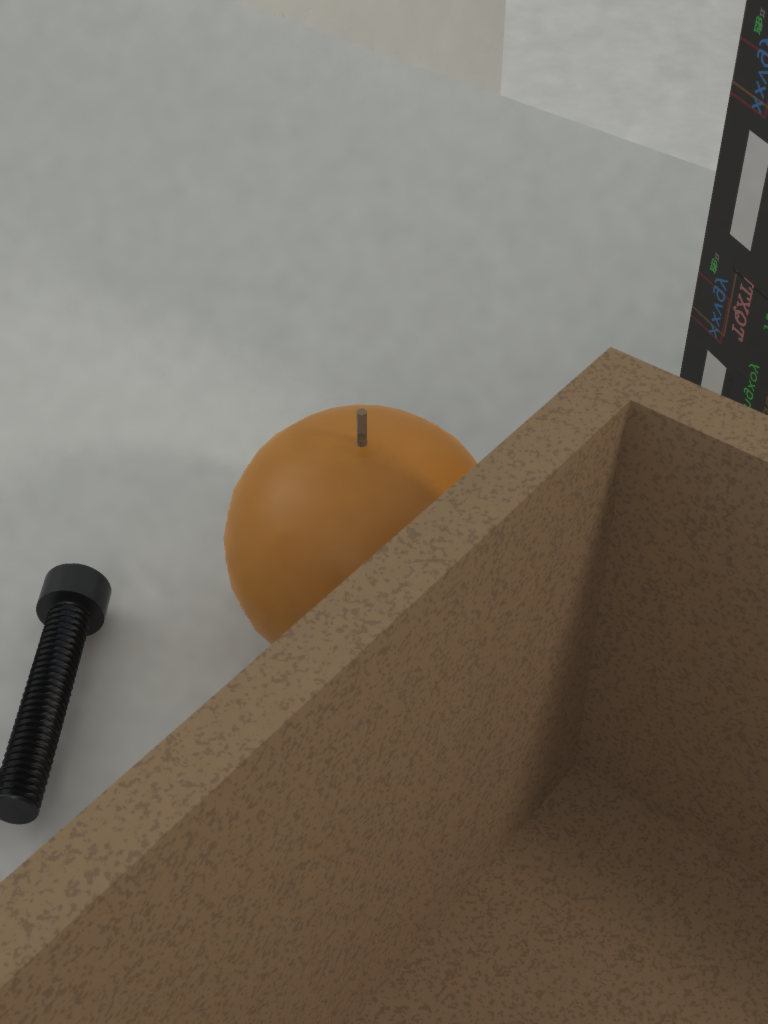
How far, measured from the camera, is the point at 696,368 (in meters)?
0.41

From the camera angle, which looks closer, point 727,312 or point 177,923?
point 177,923

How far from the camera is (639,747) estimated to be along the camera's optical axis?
340mm

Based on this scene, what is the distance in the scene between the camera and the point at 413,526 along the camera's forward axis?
255mm

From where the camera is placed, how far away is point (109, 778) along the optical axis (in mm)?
361

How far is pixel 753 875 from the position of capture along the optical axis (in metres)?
0.34

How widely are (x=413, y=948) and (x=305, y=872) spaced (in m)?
0.08

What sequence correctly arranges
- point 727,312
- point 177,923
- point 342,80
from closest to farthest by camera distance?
1. point 177,923
2. point 727,312
3. point 342,80

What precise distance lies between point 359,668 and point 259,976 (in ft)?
0.21

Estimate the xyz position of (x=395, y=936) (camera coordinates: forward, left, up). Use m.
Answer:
(0.308, -0.002, -0.091)

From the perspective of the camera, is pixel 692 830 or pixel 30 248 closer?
pixel 692 830

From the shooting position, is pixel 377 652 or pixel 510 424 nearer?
pixel 377 652

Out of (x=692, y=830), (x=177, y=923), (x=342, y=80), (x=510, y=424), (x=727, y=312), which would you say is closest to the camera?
(x=177, y=923)

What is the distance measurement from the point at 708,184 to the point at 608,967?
35.3 centimetres

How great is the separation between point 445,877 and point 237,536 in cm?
9.9

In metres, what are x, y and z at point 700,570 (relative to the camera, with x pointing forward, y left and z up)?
(0.294, -0.065, -0.012)

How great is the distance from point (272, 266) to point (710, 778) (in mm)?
278

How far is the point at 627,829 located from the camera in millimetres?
346

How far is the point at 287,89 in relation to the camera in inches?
24.90

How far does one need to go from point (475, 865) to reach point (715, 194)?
0.19m

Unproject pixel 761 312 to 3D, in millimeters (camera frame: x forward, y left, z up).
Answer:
(378, -100, 53)

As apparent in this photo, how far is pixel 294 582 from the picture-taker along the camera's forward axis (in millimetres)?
345

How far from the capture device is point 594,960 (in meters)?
0.32
